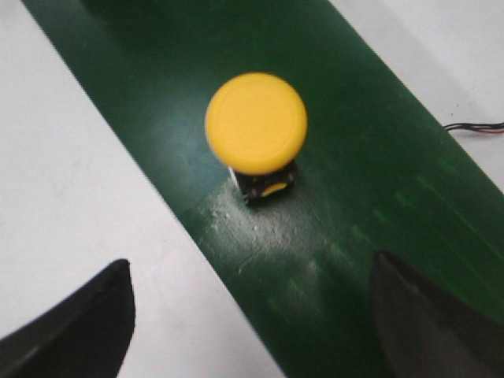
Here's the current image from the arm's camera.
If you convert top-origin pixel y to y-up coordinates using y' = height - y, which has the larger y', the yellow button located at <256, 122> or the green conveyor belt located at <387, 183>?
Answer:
the yellow button
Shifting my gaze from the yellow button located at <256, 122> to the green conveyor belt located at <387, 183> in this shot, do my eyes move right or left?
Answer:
right
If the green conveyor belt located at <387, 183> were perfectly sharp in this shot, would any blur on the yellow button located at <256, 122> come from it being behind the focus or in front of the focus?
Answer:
in front of the focus
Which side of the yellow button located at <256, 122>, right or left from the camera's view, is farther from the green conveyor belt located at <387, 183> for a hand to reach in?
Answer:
left
